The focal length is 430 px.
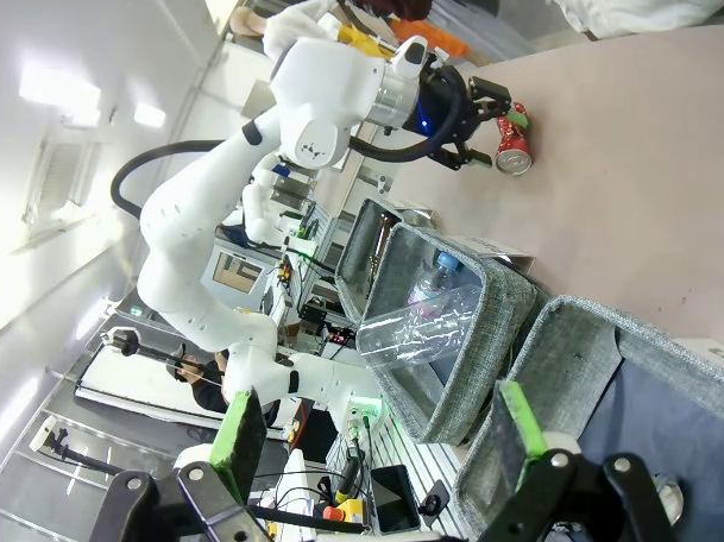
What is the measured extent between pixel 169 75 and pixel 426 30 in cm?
323.3

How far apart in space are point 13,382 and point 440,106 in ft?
12.150

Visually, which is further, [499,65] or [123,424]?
[123,424]

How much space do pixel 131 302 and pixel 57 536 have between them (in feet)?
9.716

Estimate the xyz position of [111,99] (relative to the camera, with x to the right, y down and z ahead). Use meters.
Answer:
(-2.189, -1.515, 3.124)

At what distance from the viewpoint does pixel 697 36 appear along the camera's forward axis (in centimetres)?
31.5

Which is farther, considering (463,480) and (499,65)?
(499,65)

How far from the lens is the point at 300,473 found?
1.216 m

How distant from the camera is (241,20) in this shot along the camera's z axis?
7.317ft

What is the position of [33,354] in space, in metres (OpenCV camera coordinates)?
(-2.770, 0.681, 2.844)

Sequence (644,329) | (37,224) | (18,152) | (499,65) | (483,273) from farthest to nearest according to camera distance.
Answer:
(37,224) → (18,152) → (499,65) → (483,273) → (644,329)

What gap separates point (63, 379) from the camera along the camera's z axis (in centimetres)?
339.5

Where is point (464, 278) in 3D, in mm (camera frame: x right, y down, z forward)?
(151, 11, 624)

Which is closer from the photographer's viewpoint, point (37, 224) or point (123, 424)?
point (37, 224)

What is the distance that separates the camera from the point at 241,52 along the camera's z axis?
5.170 metres

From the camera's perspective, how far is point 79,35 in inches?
89.85

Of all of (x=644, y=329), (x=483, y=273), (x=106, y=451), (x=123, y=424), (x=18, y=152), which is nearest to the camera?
(x=644, y=329)

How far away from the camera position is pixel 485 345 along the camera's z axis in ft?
1.412

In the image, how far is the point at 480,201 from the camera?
67.6 cm

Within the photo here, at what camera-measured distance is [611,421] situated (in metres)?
0.316

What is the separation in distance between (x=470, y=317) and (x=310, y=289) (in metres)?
2.049

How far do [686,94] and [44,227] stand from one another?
3.618 metres

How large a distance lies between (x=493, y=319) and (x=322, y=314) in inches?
95.15
